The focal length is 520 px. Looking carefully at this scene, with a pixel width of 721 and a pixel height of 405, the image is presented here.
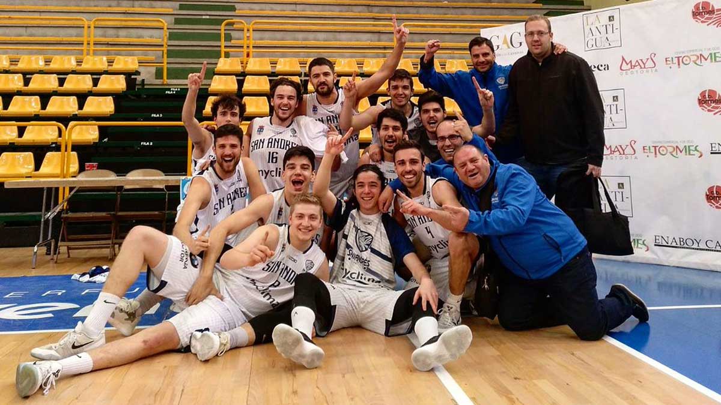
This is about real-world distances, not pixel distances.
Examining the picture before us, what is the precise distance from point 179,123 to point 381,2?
739cm

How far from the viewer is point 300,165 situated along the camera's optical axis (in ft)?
11.2

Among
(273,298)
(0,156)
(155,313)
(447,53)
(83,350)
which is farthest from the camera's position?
(447,53)

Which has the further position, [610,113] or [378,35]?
[378,35]

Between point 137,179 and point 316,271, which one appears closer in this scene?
point 316,271

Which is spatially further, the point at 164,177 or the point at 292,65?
the point at 292,65

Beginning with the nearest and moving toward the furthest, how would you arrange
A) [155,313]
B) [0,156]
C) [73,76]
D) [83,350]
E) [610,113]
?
[83,350], [155,313], [610,113], [0,156], [73,76]

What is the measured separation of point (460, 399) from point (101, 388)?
1.63 metres

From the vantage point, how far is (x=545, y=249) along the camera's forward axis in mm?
3119

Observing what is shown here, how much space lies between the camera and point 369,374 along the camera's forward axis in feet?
8.59

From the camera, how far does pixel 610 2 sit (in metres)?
12.6

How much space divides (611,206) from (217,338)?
8.96ft

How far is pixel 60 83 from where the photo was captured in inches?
368

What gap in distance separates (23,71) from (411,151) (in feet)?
28.8

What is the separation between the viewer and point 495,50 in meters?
6.71

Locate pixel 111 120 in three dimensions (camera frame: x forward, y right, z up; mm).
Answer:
(8586, -4091, 1352)

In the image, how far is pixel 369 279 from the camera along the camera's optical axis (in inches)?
134

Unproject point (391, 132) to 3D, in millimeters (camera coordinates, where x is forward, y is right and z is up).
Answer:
(3801, 225, 507)

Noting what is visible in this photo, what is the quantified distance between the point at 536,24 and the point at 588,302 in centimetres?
207

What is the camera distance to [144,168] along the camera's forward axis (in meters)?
7.62

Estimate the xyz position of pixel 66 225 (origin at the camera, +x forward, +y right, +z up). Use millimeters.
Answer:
(7004, -3933, -306)

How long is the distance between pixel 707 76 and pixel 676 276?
197 cm

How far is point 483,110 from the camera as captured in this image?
13.7 feet
